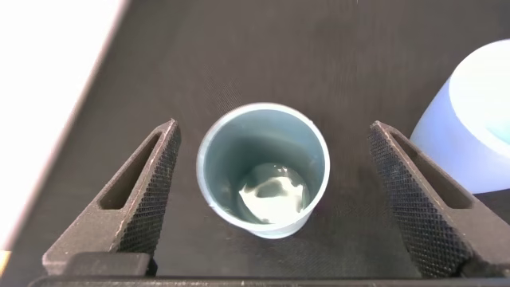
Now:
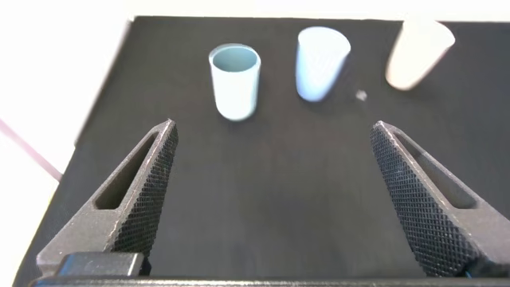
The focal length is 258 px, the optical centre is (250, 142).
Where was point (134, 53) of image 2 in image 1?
[123, 61]
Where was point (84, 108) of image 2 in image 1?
[37, 174]
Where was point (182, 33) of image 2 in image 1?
[199, 17]
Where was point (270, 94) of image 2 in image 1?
[343, 163]
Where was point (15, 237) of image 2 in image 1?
out of view
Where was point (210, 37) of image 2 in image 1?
[243, 21]
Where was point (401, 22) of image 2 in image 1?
out of view
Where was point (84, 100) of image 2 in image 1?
[39, 160]
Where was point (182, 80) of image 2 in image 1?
[186, 119]
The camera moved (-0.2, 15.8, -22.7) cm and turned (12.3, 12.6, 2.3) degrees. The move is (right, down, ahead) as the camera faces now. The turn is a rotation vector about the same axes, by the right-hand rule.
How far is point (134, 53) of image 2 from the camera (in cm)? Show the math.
Same point in image 1: (123, 61)
Lens distortion: small
Corrected for the turn = (123, 61) rotated by (-12.3, -12.6, -2.3) degrees = (48, 118)
Parallax in x = 48 - 134 = -86 px
Pixels from centre = 48 - 250 = -202 px
Depth = (focal length · move right - pixels from centre · move ahead) / parallax = (258 · (-0.2) - (-202) · (-22.7)) / (-86) = (-51.6 - 4585.4) / (-86) = -4637 / (-86) = 53.9 cm
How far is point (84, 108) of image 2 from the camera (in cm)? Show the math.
Same point in image 1: (37, 174)
Lens distortion: small
Corrected for the turn = (37, 174) rotated by (-12.3, -12.6, -2.3) degrees = (-99, 263)
Parallax in x = -99 - 84 = -183 px
Pixels from centre = -99 - 250 = -349 px
Depth = (focal length · move right - pixels from centre · move ahead) / parallax = (258 · (-0.2) - (-349) · (-22.7)) / (-183) = (-51.6 - 7922.3) / (-183) = -7973.9 / (-183) = 43.6 cm
